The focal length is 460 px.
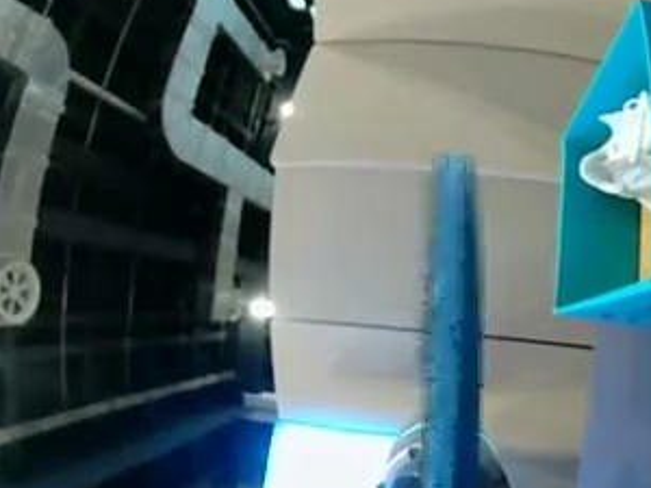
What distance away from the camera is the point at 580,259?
618 mm

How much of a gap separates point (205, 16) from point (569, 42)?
427.4 centimetres

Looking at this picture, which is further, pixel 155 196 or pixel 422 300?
pixel 155 196

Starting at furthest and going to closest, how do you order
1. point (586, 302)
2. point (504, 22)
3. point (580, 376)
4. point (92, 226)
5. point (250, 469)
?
1. point (250, 469)
2. point (92, 226)
3. point (504, 22)
4. point (580, 376)
5. point (586, 302)

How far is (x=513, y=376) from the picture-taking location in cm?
176.7

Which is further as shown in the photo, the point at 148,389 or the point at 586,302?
the point at 148,389

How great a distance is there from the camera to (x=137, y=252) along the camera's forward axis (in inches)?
187.38

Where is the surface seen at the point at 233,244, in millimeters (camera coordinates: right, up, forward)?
(-1237, 40, 6076)

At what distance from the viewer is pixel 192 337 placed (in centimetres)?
559.5

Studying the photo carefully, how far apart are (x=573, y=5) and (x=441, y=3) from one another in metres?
0.62

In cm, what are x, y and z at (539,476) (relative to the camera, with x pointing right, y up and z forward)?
(96.9, -106.0, 173.9)

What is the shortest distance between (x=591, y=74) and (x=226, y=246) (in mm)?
4928

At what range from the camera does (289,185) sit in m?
2.00

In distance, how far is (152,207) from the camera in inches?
194.30

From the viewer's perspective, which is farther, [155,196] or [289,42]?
[289,42]

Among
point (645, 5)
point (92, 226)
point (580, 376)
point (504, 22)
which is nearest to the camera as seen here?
point (645, 5)

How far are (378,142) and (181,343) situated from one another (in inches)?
172.74

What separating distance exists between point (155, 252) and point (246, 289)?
170.7cm

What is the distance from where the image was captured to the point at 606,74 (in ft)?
1.52

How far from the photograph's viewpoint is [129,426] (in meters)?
4.68

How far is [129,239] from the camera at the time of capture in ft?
15.14

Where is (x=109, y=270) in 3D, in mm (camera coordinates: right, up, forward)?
(-2298, -132, 4474)

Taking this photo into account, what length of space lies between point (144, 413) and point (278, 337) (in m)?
3.69
